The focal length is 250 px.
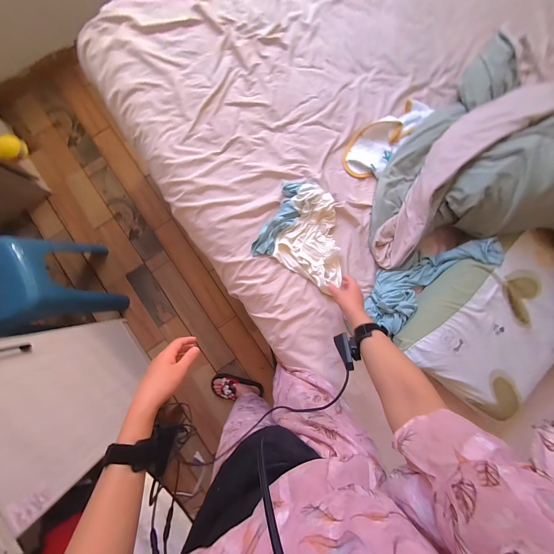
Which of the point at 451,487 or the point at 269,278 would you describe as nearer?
the point at 451,487

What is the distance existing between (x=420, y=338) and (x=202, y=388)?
3.294 feet

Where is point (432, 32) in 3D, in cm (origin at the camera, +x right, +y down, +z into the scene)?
(47.7, -75.2, 76.2)

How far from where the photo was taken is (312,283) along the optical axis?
0.702 meters

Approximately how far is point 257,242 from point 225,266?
124 mm

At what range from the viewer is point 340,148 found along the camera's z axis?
745 millimetres

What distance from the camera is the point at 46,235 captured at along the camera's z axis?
123.7cm

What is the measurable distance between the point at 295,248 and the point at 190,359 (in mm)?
402

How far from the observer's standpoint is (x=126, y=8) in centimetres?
71.3

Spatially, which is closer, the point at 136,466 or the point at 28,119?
the point at 136,466

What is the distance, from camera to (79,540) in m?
0.276

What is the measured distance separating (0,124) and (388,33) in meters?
1.656

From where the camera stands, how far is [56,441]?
1.963 feet

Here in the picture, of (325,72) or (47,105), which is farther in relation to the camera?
(47,105)

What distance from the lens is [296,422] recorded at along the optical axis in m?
0.499

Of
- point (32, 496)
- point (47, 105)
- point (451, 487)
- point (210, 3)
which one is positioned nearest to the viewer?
point (451, 487)

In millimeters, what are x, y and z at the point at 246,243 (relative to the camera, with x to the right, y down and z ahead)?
(-88, -96, 719)

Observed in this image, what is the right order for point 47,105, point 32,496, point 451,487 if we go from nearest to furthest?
1. point 451,487
2. point 32,496
3. point 47,105

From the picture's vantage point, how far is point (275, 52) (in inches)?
29.23

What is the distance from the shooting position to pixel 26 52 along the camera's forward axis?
4.794 feet

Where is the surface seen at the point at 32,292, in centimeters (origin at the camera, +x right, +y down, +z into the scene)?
(-79.7, 5.0, 80.8)

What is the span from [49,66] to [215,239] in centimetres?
130.5

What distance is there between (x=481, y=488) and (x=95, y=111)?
1.787 metres
